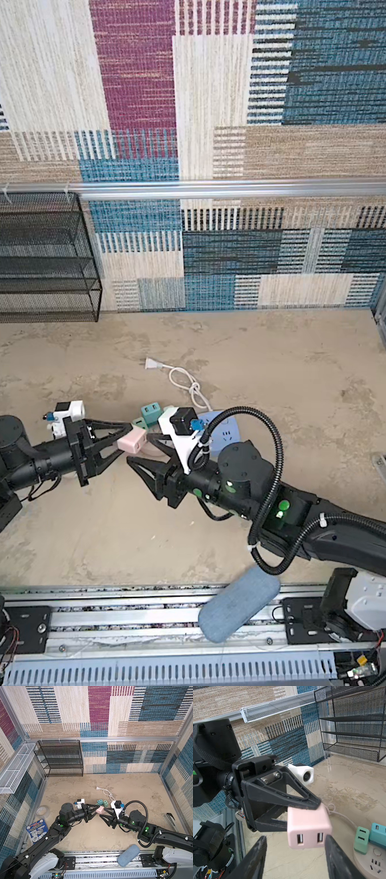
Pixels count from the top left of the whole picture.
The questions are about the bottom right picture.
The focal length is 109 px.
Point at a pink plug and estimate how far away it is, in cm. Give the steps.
Pixel: (308, 829)
Opposite edges: (287, 828), (331, 824)
Span in the image = √((331 - 287)² + (828 - 824)²) = 44 px
Physical span ≈ 3.7 cm
Depth = focal length · physical span / span in the image = 109 · 3.7 / 44 = 9.2 cm
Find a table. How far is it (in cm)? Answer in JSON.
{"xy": [360, 786], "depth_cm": 47.6}
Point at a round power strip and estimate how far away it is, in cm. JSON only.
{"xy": [374, 867], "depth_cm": 23.7}
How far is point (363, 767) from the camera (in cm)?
57.5
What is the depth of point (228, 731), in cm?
17.1
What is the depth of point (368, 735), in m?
0.543
